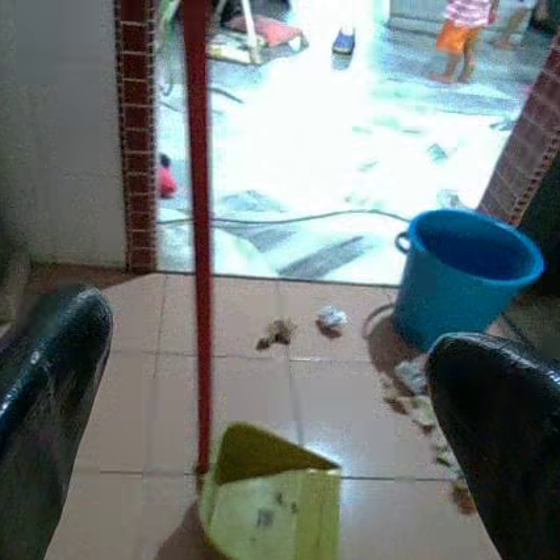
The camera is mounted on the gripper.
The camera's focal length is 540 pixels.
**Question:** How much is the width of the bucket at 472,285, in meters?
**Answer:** 0.327 meters

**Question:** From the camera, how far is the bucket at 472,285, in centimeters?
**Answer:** 105.8 centimeters

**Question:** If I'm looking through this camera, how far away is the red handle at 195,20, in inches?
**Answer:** 16.1 inches

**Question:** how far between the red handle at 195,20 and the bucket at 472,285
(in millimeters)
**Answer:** 841 millimeters

